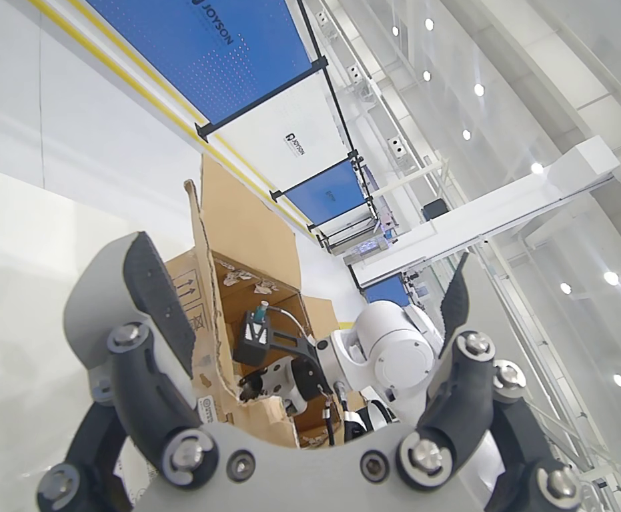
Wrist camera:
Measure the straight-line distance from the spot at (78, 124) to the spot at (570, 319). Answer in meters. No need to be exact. Close to 8.29 m.
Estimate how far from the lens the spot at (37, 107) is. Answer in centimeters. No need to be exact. About 114 cm.
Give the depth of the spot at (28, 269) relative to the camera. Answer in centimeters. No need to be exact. That's 32 cm.
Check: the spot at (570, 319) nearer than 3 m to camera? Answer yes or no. no
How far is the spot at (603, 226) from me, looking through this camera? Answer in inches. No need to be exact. That's 205 in.
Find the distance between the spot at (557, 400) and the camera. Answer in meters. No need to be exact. Estimated at 6.27 m.
